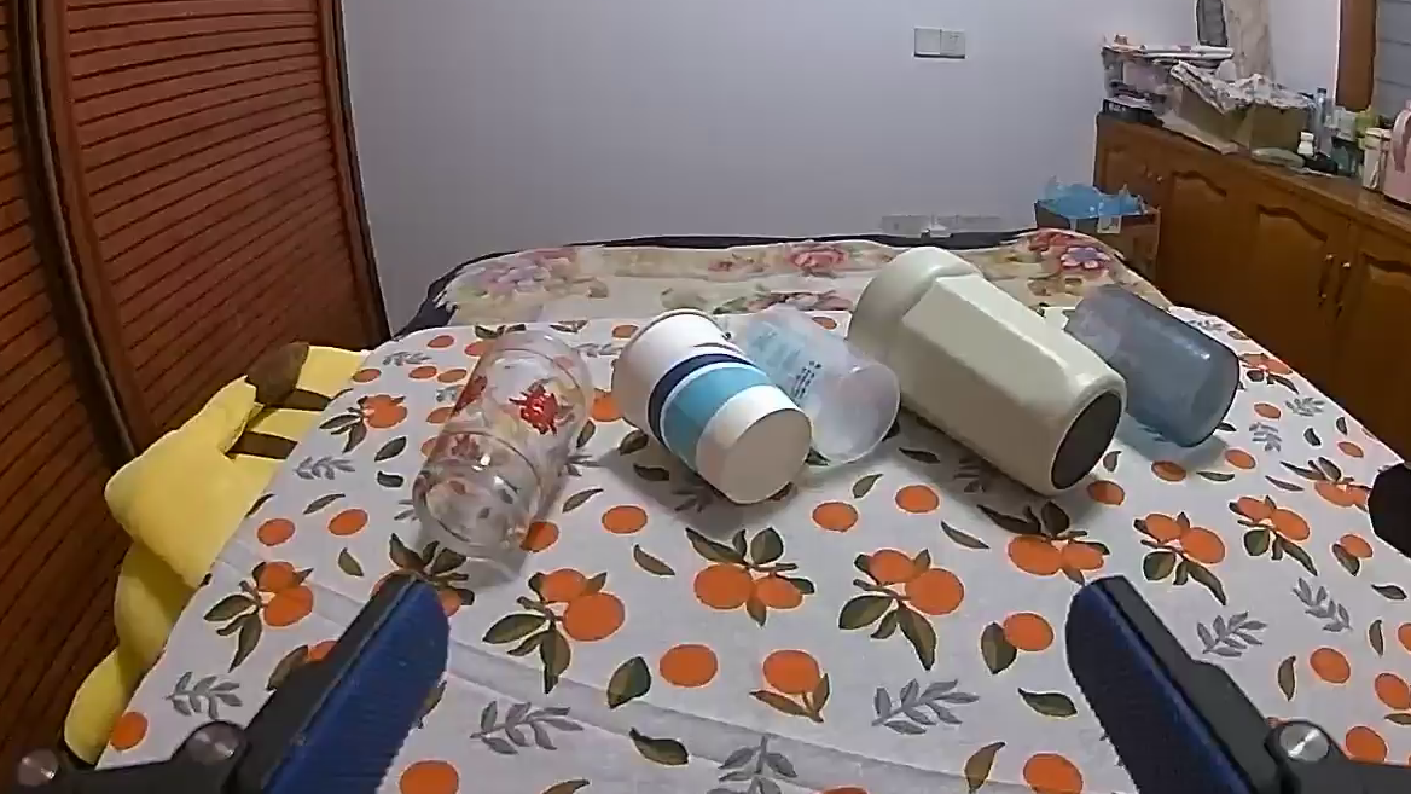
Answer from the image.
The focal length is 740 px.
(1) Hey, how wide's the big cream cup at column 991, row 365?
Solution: approx. 3.0 inches
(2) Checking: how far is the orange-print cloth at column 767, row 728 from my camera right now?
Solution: approx. 8.9 inches
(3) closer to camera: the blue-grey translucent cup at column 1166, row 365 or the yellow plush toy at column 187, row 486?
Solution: the blue-grey translucent cup
